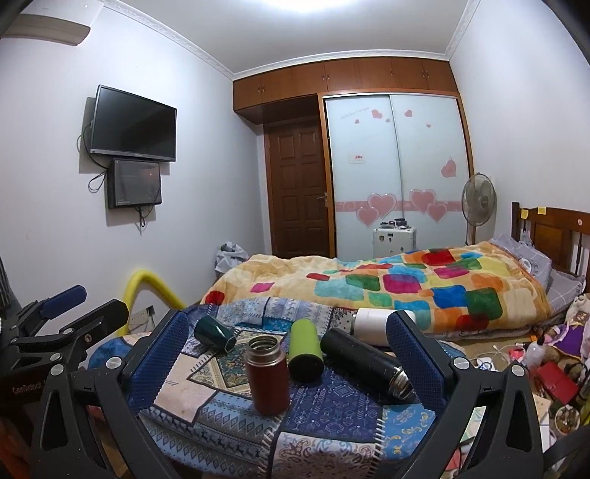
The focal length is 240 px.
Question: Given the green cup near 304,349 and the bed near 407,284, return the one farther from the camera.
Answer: The bed.

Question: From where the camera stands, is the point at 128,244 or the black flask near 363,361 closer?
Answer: The black flask near 363,361.

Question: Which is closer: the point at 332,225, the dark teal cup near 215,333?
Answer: The dark teal cup near 215,333.

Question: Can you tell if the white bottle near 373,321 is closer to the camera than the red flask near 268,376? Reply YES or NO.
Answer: NO.

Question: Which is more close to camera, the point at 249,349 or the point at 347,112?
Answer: The point at 249,349.

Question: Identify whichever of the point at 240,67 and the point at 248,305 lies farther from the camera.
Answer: The point at 240,67.

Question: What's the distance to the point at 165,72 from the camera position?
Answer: Approx. 135.0 cm.

